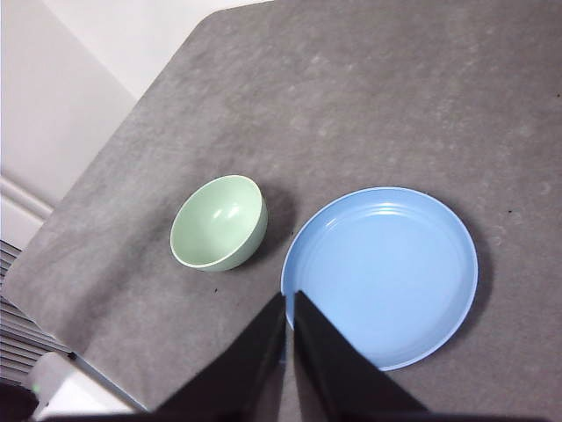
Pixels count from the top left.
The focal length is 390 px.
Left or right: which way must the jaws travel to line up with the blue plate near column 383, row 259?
Hmm, right.

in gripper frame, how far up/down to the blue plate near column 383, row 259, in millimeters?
In the gripper's own frame, the vertical correction needed to align with the blue plate near column 383, row 259 is 131 millimeters down.

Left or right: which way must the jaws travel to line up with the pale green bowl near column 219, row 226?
Hmm, left.

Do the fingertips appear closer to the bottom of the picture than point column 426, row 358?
No.

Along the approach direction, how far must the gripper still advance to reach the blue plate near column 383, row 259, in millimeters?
Around 271 millimeters to go.

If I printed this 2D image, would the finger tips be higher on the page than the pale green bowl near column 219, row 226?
No.

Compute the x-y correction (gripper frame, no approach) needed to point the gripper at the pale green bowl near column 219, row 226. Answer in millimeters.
Move 94 millimeters to the left and 148 millimeters down.

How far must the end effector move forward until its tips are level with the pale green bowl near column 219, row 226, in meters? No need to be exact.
That'd be 0.40 meters.

